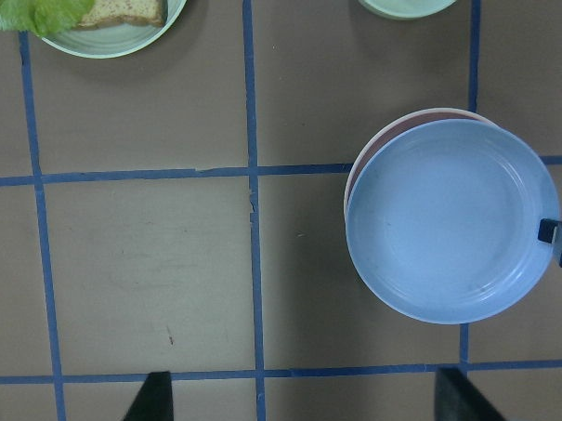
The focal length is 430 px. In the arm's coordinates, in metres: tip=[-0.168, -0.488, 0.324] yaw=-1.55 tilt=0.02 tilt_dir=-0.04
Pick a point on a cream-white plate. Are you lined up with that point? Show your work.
Cream-white plate: at (119, 41)
Going straight down, the gripper lands at: (280, 249)
Gap right in the image ≈ -0.163 m
Gap up in the image ≈ 0.226 m
Image right, in the arm's axes = (cos(yaw), sin(yaw)) = (cos(-1.55), sin(-1.55)) = (0.021, -1.000)
Image up, in the arm's axes = (-sin(yaw), cos(yaw)) = (1.000, 0.021)
Move = gap right × image right + gap up × image up = -0.163 × (0.021, -1.000) + 0.226 × (1.000, 0.021) = (0.223, 0.168) m
Target = tip + move = (-0.168, -0.488) + (0.223, 0.168) = (0.055, -0.320) m
Distance to move = √(0.223² + 0.168²) = 0.279 m
Lined up (within 0.02 m)? 0.279 ≥ 0.02, so no
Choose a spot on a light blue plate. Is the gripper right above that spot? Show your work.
Light blue plate: at (449, 203)
Going straight down, the gripper lands at: (280, 249)
Gap right in the image ≈ 0.186 m
Gap up in the image ≈ 0.048 m
Image right, in the arm's axes = (cos(yaw), sin(yaw)) = (cos(-1.55), sin(-1.55)) = (0.021, -1.000)
Image up, in the arm's axes = (-sin(yaw), cos(yaw)) = (1.000, 0.021)
Move = gap right × image right + gap up × image up = 0.186 × (0.021, -1.000) + 0.048 × (1.000, 0.021) = (0.052, -0.185) m
Target = tip + move = (-0.168, -0.488) + (0.052, -0.185) = (-0.116, -0.673) m
Distance to move = √(0.052² + (-0.185)²) = 0.192 m
Lined up (within 0.02 m)? 0.192 ≥ 0.02, so no
